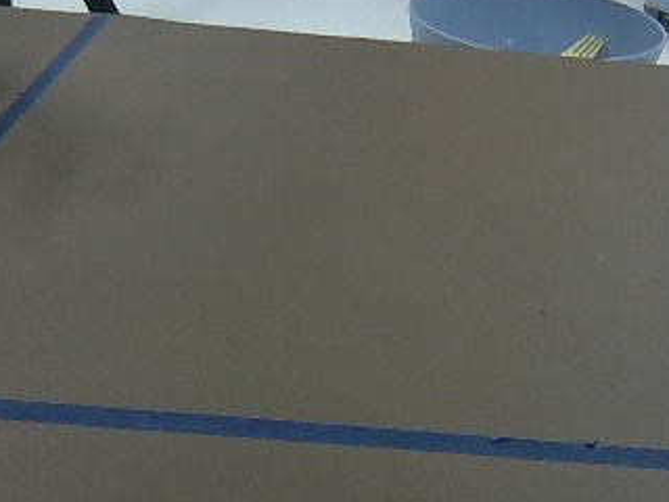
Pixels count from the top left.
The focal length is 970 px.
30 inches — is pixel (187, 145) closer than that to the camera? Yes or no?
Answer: yes
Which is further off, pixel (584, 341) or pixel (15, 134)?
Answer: pixel (15, 134)
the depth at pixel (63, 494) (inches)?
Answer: 11.3
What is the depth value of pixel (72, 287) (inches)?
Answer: 15.0
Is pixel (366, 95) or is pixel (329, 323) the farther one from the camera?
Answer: pixel (366, 95)
